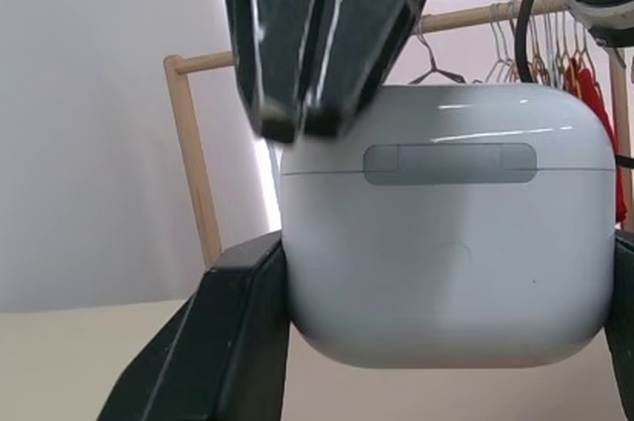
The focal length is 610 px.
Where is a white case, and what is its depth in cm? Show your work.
Position in the image: (448, 231)
Edge pixels: (283, 225), (613, 225)
Apparent size = 613 - 283 = 330 px
Real size: about 4.8 cm
Depth = focal length * real size / apparent size = 610 * 4.8 / 330 = 8.9 cm
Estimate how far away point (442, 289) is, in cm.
8.7
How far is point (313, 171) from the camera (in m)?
0.086
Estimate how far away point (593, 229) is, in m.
0.087
